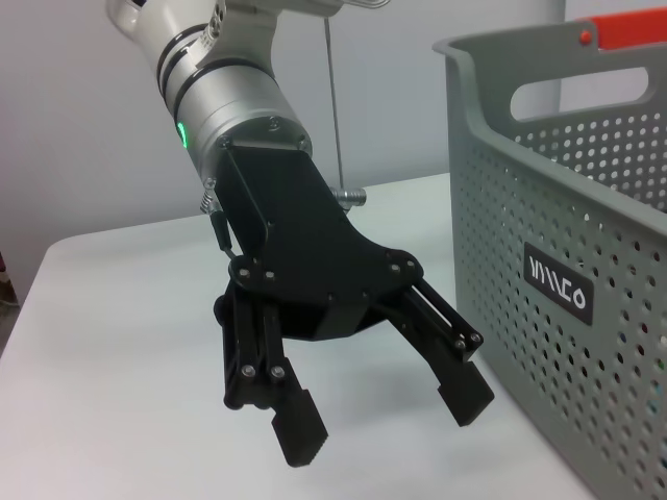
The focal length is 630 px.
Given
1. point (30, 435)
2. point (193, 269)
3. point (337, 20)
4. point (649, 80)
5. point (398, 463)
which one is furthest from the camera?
point (337, 20)

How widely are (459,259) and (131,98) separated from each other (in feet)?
1.380

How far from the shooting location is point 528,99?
2.468 feet

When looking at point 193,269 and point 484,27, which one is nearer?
point 193,269

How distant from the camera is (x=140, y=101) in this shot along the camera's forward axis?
2.196 feet

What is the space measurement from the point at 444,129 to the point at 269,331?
1.830 ft

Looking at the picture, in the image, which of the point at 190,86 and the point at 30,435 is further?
the point at 30,435

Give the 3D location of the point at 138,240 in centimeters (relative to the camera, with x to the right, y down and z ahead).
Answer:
(-20.9, -1.5, 65.9)

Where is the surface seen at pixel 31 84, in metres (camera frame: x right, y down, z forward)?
(-0.311, -0.171, 0.645)

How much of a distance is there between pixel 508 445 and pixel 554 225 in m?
0.131

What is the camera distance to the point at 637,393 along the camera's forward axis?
25.7cm

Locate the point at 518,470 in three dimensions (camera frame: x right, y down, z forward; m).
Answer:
(0.092, 0.112, 0.329)

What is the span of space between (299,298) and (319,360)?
186 mm

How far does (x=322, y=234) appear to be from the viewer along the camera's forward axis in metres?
0.278

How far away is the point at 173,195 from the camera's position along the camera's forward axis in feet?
2.367

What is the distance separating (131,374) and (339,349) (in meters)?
0.146

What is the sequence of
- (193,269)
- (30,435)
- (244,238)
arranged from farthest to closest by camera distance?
(193,269)
(30,435)
(244,238)

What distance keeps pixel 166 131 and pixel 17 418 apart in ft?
1.199

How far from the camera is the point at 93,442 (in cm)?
38.3

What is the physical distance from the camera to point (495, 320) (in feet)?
1.219

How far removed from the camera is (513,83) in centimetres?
42.7

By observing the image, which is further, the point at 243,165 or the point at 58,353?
the point at 58,353

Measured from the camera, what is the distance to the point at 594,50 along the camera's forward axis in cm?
43.2
